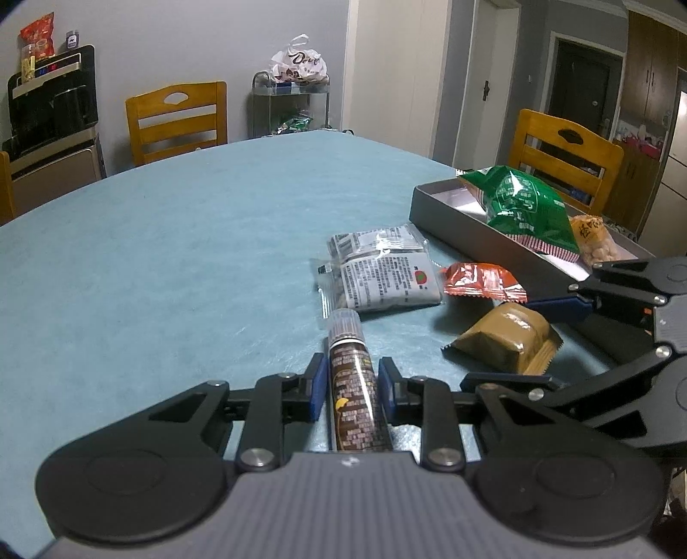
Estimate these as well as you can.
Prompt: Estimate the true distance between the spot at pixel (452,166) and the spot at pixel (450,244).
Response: 2624 mm

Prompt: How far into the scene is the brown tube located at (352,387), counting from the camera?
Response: 146 mm

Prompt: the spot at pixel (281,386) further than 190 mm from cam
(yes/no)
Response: no

